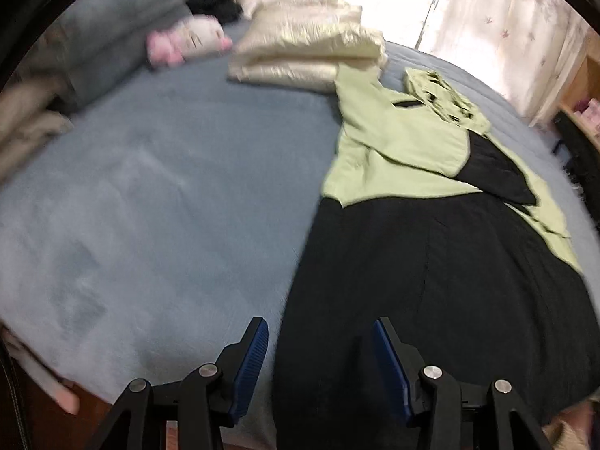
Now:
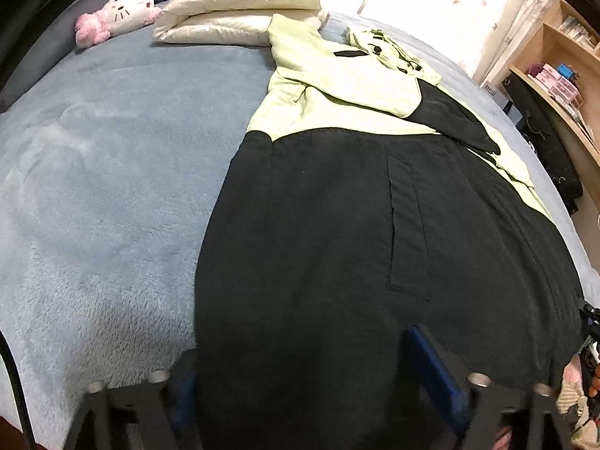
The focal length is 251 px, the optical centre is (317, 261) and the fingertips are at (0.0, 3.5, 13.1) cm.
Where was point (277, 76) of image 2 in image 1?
[344, 137]
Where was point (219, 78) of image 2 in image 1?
[294, 129]
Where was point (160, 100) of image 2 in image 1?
[244, 148]
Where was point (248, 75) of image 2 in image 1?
[318, 129]
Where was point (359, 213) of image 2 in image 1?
[400, 271]
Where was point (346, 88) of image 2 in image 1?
[402, 148]
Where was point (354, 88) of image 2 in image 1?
[409, 148]
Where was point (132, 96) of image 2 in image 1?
[218, 140]
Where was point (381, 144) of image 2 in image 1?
[427, 207]
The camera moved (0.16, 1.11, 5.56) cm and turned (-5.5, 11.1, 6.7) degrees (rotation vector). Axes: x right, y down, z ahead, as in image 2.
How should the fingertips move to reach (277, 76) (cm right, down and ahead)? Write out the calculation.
Match in image 1: (344, 137)
Lens distortion: too large to triangulate
Depth ≈ 20.4 cm
Right of the camera ≈ -4.1 cm
Down from the camera ≈ -19.0 cm
From the fingertips = (right, down, depth) - fingertips = (-4.1, -19.0, 20.4) - (0.0, 3.5, 13.1) = (-4.1, -22.5, 7.3) cm
Would closing now pinch that exact spot? no
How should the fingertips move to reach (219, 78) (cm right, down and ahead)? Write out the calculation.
Match in image 1: (294, 129)
Lens distortion: too large to triangulate
Depth ≈ 18.7 cm
Right of the camera ≈ -9.8 cm
Down from the camera ≈ -18.4 cm
From the fingertips = (right, down, depth) - fingertips = (-9.8, -18.4, 18.7) - (0.0, 3.5, 13.1) = (-9.8, -21.9, 5.6) cm
Would closing now pinch that exact spot? no
